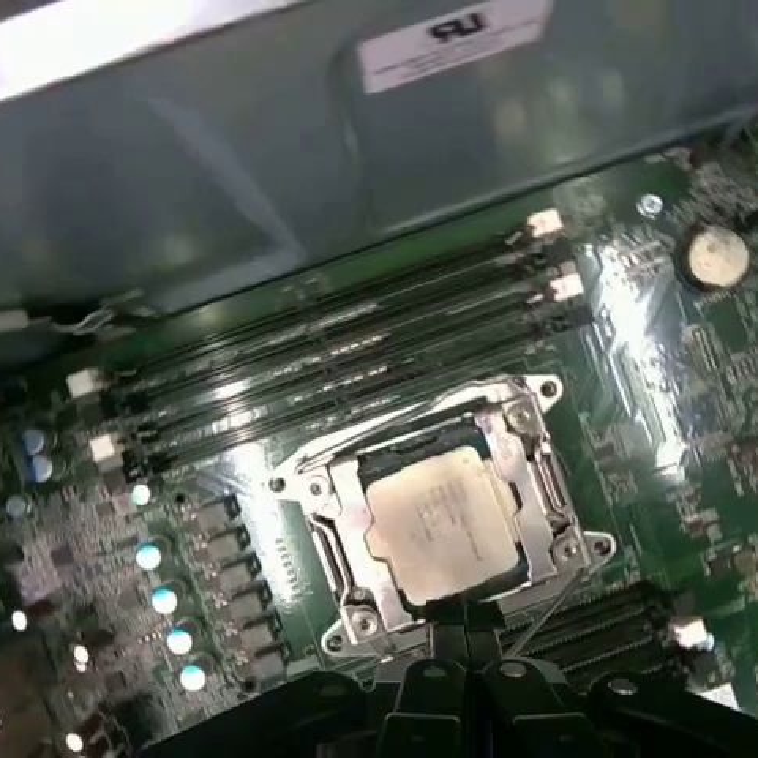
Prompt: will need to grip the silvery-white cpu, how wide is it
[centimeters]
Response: 4.9 cm

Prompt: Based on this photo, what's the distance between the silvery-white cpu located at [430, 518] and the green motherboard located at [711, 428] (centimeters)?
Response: 10.1 cm

